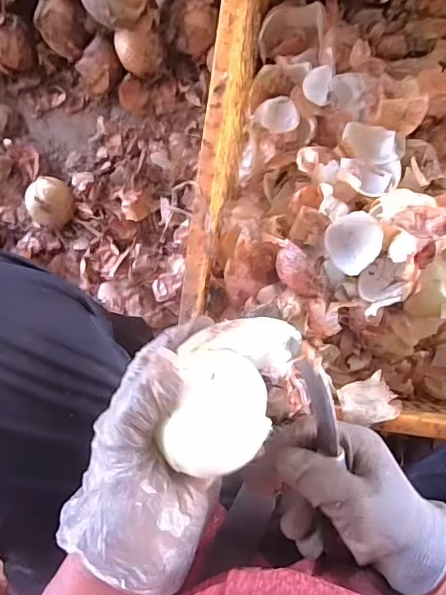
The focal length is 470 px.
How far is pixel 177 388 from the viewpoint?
25.3 cm

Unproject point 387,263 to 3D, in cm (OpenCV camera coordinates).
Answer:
(15.7, -2.9, 44.2)

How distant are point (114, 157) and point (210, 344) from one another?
1.611 feet

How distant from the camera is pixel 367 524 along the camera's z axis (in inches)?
10.25

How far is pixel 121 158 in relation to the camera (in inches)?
26.98

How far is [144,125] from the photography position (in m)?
0.700

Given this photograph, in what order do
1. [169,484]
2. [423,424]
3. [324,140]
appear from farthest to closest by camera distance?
[324,140]
[423,424]
[169,484]

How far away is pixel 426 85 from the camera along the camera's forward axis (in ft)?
1.740

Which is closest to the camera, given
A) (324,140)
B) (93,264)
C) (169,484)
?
(169,484)

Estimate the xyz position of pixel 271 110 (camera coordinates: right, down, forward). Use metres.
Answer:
(0.056, -0.201, 0.540)

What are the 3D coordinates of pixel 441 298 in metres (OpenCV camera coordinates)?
(0.202, 0.003, 0.423)

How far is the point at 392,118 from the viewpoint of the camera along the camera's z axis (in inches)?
18.97

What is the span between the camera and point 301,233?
44.5cm

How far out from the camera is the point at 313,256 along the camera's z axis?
450 mm

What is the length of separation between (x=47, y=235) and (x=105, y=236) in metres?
0.082

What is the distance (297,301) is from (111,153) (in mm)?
406

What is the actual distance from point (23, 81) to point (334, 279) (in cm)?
52.6

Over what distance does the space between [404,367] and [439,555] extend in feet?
0.790

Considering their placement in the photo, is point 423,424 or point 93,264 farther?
point 93,264

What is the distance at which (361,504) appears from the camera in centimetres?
26.0

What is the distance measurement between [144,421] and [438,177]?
409mm

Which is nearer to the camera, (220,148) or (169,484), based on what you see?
(169,484)
